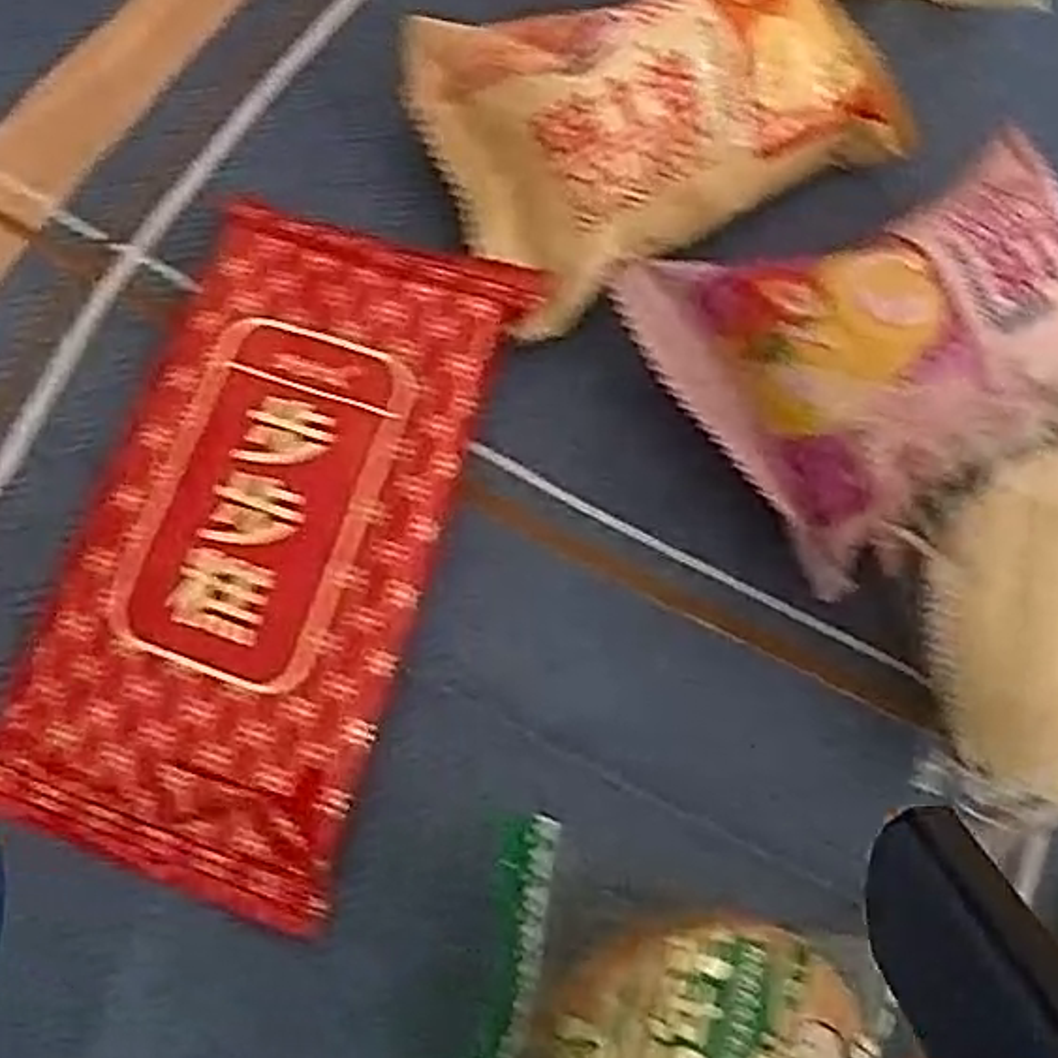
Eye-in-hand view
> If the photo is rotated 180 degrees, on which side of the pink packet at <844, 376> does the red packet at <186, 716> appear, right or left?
right
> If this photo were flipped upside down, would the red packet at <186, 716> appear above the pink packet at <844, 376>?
yes
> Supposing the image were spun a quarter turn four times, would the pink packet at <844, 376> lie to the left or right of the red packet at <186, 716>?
right
